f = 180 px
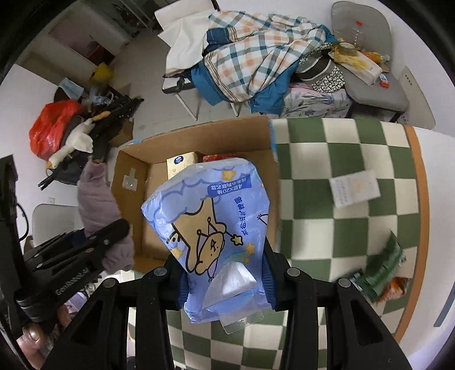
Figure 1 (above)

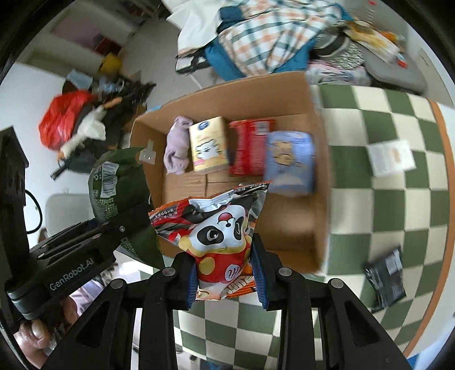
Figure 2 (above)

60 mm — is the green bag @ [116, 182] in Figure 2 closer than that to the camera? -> nope
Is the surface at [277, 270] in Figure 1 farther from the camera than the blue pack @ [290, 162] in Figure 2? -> nope
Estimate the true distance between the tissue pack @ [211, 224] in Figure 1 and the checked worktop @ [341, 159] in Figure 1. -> 316 mm
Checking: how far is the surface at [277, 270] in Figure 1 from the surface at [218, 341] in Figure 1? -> 378 mm
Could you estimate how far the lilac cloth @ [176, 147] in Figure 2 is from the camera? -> 324 mm
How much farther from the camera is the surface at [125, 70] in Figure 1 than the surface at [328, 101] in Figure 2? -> 1801 mm
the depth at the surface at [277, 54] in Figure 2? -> 557 mm
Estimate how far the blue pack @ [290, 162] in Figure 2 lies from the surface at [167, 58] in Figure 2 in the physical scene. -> 2219 mm
